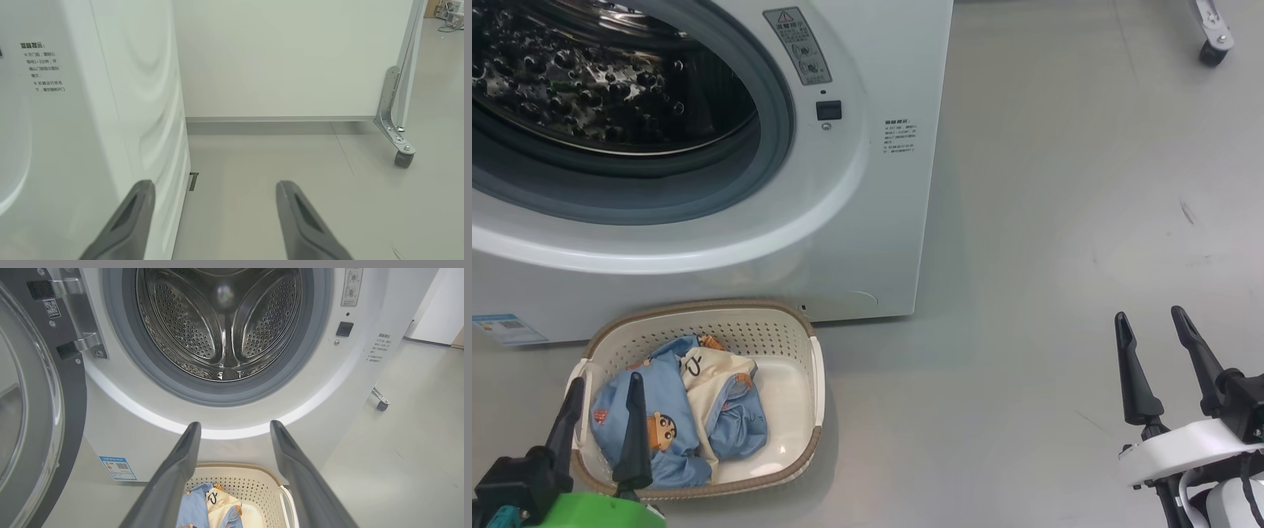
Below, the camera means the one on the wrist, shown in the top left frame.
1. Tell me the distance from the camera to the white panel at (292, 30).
88.8 cm
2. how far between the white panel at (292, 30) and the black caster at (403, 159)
45.8 cm
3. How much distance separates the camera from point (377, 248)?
64.0 cm
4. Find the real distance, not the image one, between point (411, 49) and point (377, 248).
57.0 cm
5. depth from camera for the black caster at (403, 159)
88.7 cm
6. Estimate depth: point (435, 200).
77.8 cm
